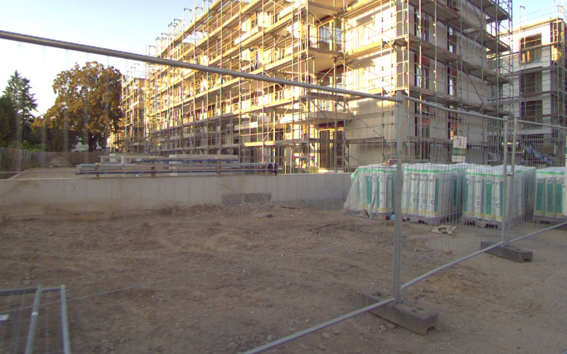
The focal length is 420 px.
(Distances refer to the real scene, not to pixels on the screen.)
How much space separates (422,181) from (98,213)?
7.08 meters

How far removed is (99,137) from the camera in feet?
207

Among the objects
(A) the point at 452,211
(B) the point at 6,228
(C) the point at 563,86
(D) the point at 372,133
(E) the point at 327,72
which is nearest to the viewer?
(B) the point at 6,228

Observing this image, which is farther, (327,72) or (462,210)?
(327,72)

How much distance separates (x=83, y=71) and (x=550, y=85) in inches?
2411

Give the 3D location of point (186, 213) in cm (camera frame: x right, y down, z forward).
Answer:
(-227, 83, 970)

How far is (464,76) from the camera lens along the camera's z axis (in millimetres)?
24432

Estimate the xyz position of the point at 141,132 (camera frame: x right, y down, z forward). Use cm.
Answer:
(-2310, -684, 6560)

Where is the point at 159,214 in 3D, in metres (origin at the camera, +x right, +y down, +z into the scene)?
(-2.90, 0.85, 9.56)

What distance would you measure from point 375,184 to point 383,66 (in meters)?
9.51

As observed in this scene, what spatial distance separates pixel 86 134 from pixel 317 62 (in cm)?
5003

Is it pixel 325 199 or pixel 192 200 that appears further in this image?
pixel 325 199

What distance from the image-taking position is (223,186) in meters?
10.6

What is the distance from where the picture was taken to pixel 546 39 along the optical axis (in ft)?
128

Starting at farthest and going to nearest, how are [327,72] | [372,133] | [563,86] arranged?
[563,86], [327,72], [372,133]

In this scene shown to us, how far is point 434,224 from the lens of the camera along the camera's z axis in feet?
29.2

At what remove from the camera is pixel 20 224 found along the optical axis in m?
7.79

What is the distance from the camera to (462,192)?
10024mm

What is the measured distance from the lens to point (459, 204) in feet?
32.8

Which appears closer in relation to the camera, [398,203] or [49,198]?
[49,198]

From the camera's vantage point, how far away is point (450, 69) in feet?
75.5

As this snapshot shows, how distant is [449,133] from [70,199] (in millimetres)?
18449

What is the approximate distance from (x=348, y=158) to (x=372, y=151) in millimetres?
1274
